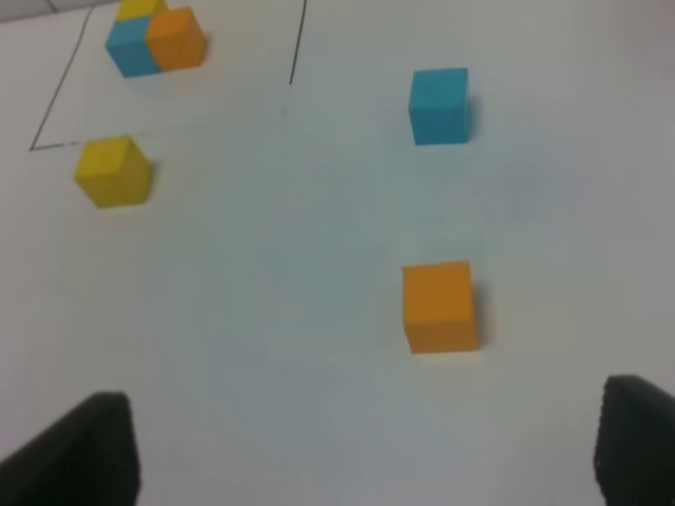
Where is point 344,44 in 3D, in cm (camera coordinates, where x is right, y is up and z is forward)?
(0.8, 19.3, 58.2)

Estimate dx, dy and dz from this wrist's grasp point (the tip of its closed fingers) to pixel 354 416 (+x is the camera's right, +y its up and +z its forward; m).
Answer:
(0.007, -0.061, 0.246)

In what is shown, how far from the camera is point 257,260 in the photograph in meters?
0.45

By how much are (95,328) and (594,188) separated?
353mm

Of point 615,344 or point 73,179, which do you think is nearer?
point 615,344

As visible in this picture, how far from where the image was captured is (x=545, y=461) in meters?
0.33

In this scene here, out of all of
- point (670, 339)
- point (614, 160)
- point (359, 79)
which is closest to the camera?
point (670, 339)

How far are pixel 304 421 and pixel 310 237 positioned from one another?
13.7 centimetres

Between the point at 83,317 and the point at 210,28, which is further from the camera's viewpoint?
the point at 210,28

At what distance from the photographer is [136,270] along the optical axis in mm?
471

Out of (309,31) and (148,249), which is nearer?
(148,249)

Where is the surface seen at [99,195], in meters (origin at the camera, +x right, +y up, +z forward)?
(-0.187, 0.049, 0.508)

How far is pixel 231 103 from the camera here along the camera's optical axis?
0.57 meters

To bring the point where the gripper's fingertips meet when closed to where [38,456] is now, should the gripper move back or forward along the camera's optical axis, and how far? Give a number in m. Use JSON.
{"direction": "back", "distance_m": 0.028}

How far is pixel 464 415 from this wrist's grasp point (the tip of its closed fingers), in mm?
249

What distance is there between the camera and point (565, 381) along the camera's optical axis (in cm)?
35.2

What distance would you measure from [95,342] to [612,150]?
0.38m

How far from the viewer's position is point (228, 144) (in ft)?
1.75

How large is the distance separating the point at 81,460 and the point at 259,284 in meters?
0.34

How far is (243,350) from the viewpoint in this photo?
40.9 cm

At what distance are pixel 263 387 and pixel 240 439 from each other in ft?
0.11

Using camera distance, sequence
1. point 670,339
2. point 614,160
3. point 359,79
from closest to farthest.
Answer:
1. point 670,339
2. point 614,160
3. point 359,79

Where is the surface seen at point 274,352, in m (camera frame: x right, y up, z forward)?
(-0.038, -0.061, 0.403)

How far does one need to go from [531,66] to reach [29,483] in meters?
0.50

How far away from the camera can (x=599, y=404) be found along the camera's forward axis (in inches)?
13.42

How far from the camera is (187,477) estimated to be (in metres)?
0.37

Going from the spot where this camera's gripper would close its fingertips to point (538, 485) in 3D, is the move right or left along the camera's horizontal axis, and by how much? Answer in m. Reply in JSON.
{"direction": "right", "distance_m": 0.098}
